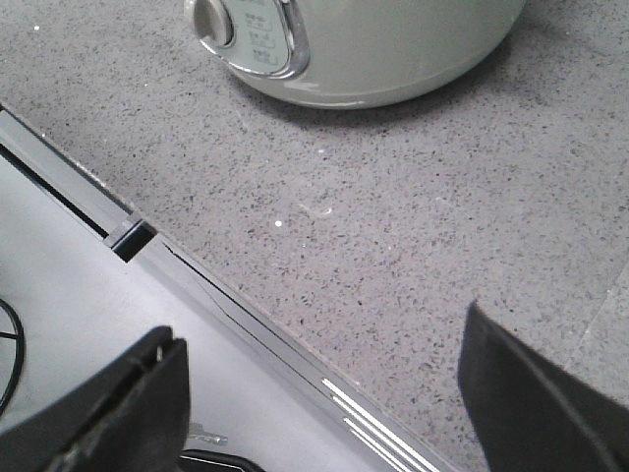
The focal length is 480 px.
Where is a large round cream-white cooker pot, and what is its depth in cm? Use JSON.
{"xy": [311, 53], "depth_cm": 29.1}
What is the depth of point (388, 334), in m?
0.27
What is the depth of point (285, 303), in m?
0.28
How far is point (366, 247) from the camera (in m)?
0.29
